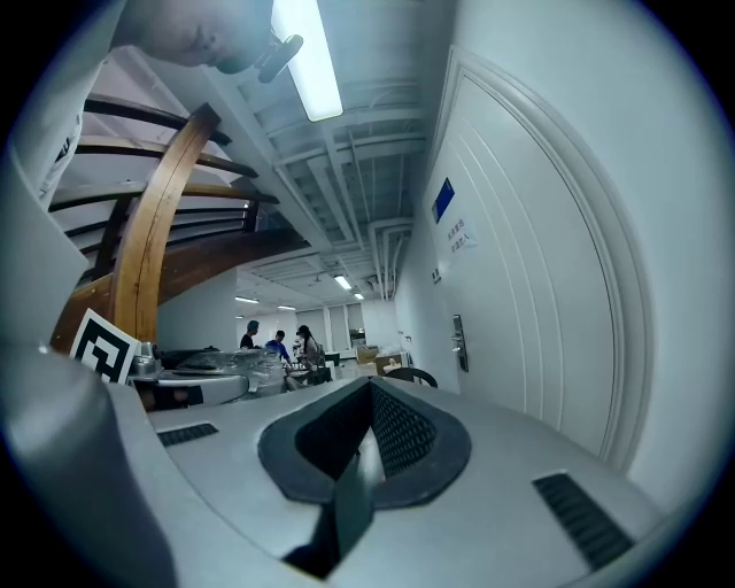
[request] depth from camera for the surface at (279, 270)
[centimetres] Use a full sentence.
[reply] The distance from the camera to the surface at (279, 270) is 314.2 centimetres.
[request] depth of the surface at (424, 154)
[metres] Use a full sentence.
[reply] From where the picture was taken, the surface at (424, 154) is about 1.010 metres away.
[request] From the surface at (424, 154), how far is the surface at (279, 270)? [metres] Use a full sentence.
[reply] In the real scene, the surface at (424, 154) and the surface at (279, 270) are separated by 3.071 metres, point to point.
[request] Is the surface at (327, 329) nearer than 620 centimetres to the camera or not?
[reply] yes
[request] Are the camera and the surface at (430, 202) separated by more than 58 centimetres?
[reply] yes
